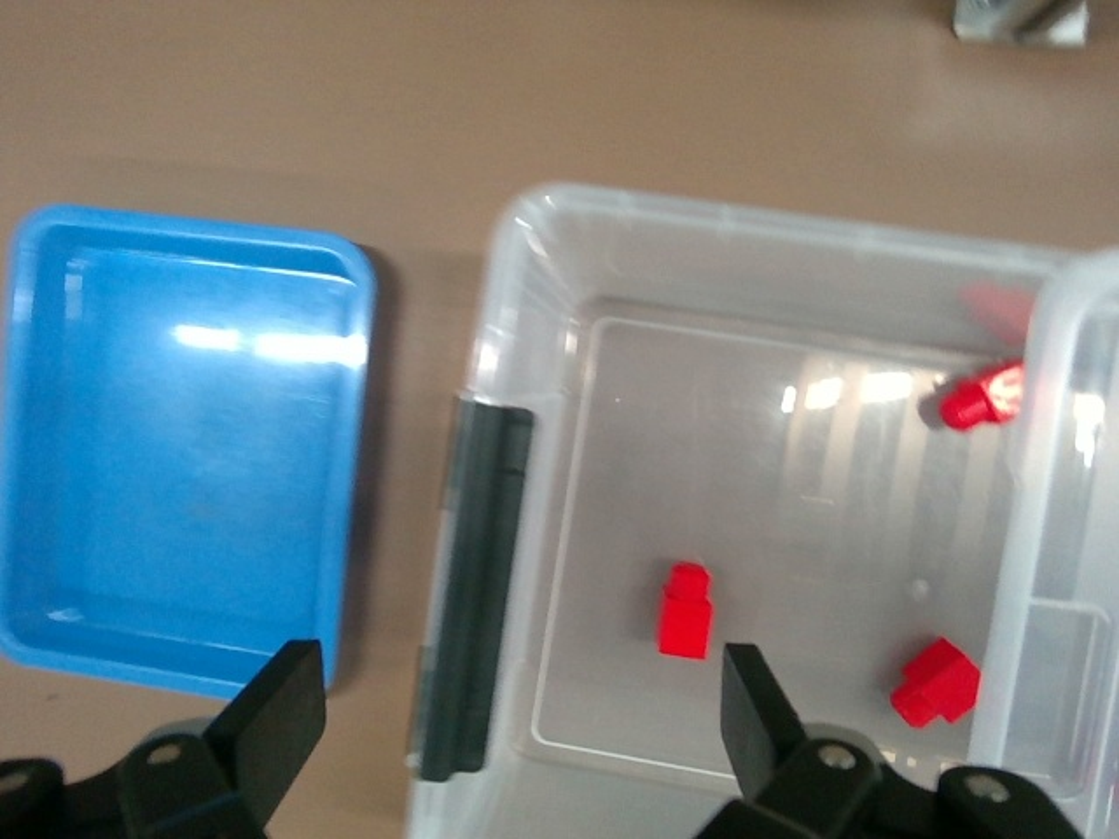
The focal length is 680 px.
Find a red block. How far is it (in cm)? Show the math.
Pixel: (941, 677)
Edge pixels: (905, 720), (967, 658)
Size in pixels = √((967 - 905)² + (720 - 658)²) = 88 px
Physical size ≈ 5.7 cm
Distance from the camera = focal length × physical size / size in pixels = 680 × 5.7 / 88 = 44.0 cm
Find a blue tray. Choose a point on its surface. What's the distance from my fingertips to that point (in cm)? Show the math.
Where the fingertips would meet: pixel (522, 683), depth ≈ 16.4 cm
Blue tray: pixel (184, 383), depth ≈ 49.4 cm
Ahead = object depth - fingertip depth = 49.4 - 16.4 = 33.0 cm
Right of the fingertips ≈ -26.9 cm
Down from the fingertips ≈ -9.4 cm
Straight-line distance = √(ahead² + right² + down²) = √(33.0² + (-26.9)² + (-9.4)²) = 43.6 cm
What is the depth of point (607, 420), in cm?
46.9
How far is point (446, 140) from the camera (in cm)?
47.1
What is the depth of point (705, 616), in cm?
43.5
